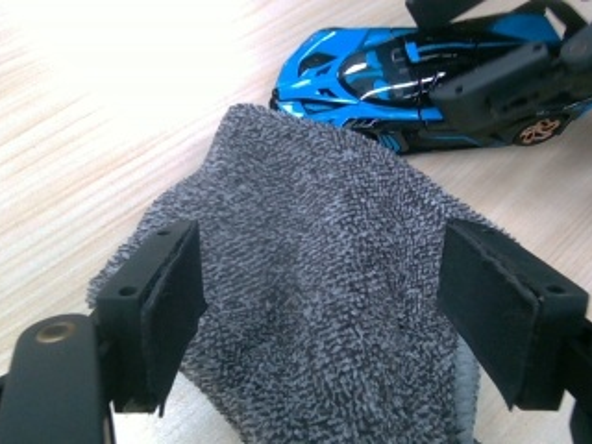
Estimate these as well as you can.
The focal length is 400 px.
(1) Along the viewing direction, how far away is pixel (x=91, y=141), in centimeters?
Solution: Approximately 19.7cm.
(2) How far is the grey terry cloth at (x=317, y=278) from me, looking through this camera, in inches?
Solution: Roughly 5.0in from the viewpoint.
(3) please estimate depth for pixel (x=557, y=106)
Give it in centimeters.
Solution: About 17.6cm.
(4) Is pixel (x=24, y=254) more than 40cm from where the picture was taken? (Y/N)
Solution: N
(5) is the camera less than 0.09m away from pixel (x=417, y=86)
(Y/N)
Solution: N
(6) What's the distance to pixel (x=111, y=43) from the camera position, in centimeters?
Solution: It's about 22.9cm away.
